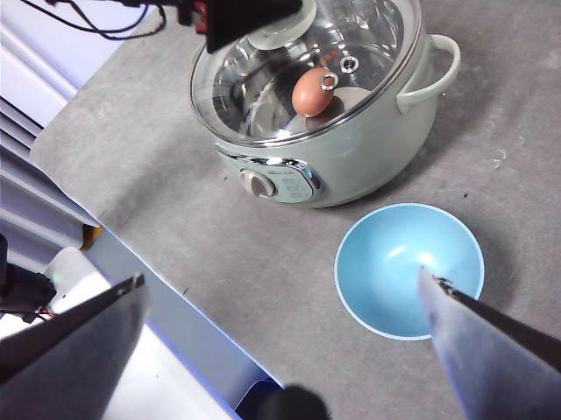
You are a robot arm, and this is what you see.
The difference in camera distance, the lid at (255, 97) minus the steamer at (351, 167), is 0.130 m.
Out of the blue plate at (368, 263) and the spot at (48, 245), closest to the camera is the blue plate at (368, 263).
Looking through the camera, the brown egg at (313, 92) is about 0.430 m away.
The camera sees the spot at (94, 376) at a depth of 0.098 m.
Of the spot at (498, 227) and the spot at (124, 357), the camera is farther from the spot at (498, 227).
